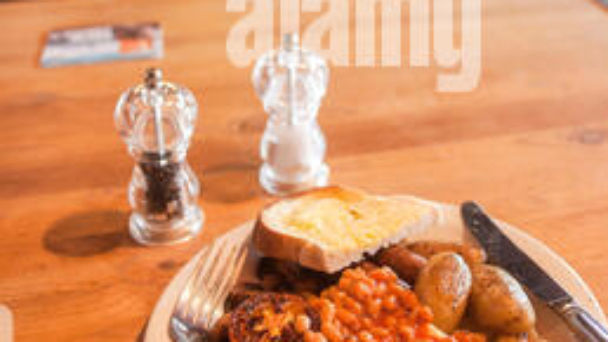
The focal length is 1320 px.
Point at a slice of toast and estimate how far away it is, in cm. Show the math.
Position in the image: (338, 225)
Edge pixels: (253, 237), (434, 215)
Size in pixels = √((434 − 253)² + (237 − 215)²) = 182 px
True size ≈ 11.8 cm
Distance from the camera = focal length × true size ÷ size in pixels = 1320 × 11.8 ÷ 182 = 85.6 cm
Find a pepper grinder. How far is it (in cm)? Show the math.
Position in the image: (161, 161)
Edge pixels: (152, 69), (166, 244)
Size in pixels = √((166 − 152)² + (244 − 69)²) = 176 px
True size ≈ 12.5 cm
Distance from the camera = focal length × true size ÷ size in pixels = 1320 × 12.5 ÷ 176 = 93.8 cm
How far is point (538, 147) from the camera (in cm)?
106.8
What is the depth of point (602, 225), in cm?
95.1
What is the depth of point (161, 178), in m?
0.934
